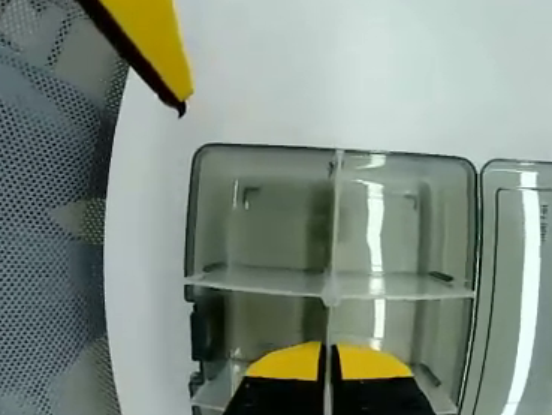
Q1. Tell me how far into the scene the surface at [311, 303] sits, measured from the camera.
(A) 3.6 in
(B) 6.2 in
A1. (B)

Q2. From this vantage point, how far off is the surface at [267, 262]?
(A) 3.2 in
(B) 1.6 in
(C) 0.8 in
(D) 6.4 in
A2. (D)

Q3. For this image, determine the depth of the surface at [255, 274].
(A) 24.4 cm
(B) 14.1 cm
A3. (B)

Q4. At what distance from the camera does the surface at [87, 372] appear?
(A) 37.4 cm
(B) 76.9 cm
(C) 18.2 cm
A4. (C)

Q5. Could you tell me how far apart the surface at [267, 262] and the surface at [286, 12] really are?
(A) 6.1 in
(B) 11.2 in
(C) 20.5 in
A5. (A)

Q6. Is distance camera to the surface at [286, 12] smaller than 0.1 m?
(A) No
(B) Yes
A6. (A)

